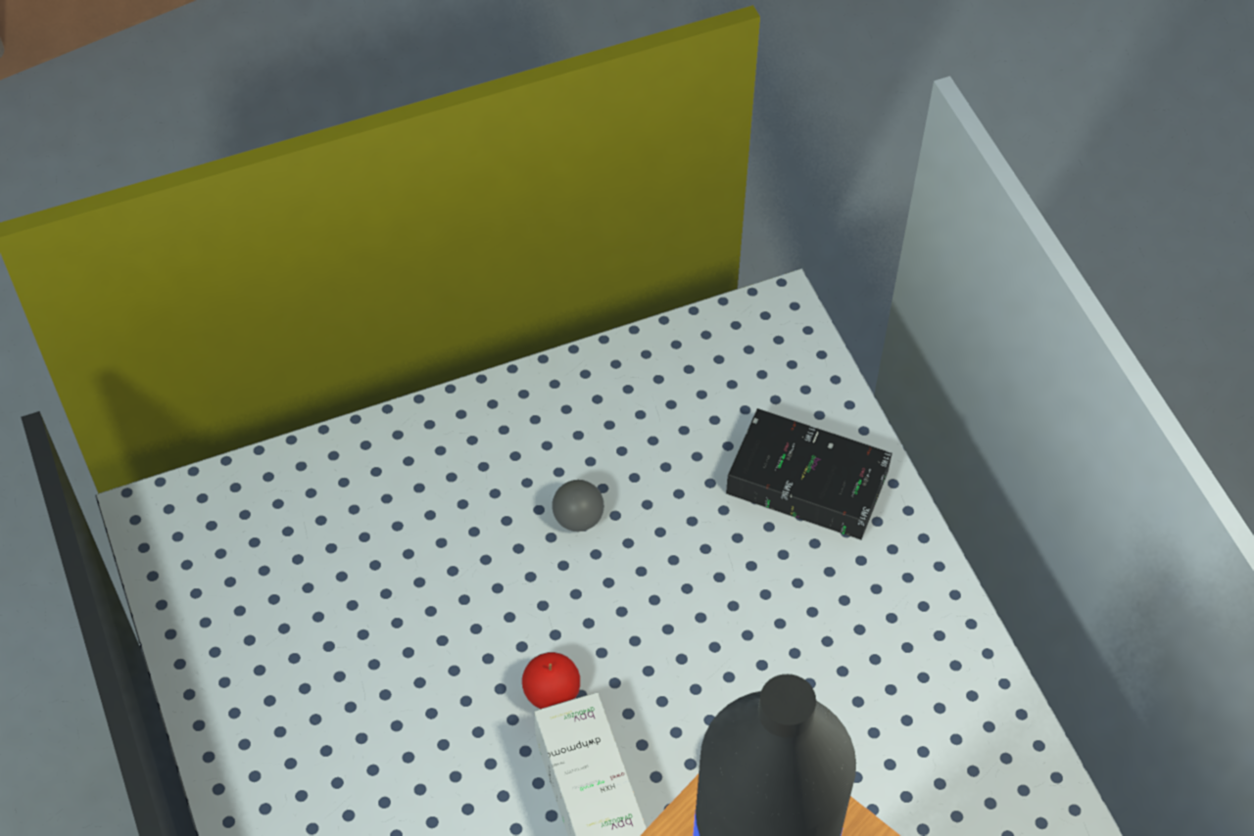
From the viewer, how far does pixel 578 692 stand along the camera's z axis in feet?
6.802

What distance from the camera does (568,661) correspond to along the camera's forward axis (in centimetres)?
206.8

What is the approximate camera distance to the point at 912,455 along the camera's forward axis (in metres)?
2.678

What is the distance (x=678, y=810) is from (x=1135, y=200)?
2140mm

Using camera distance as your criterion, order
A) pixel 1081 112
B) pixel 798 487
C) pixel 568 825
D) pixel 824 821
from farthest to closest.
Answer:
1. pixel 1081 112
2. pixel 798 487
3. pixel 568 825
4. pixel 824 821

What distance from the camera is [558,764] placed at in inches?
78.00

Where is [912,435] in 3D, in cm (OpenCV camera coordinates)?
(37.4, 2.2, 265.3)

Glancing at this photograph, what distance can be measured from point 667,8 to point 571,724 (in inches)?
71.04

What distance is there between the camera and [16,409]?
9.925 ft

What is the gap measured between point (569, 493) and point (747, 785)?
1.079 m

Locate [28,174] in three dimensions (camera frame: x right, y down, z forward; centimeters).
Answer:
(-96.9, -39.4, 327.8)

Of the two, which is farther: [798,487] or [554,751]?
[798,487]

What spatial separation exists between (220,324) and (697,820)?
133.5 centimetres

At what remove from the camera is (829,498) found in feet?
7.168

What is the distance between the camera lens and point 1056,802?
2.036m

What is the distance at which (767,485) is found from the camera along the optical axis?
2194mm

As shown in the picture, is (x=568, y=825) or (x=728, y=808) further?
(x=568, y=825)

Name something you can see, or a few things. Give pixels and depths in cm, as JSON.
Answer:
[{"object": "box", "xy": [808, 473], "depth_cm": 220.3}, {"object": "ball", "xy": [578, 505], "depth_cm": 216.5}]
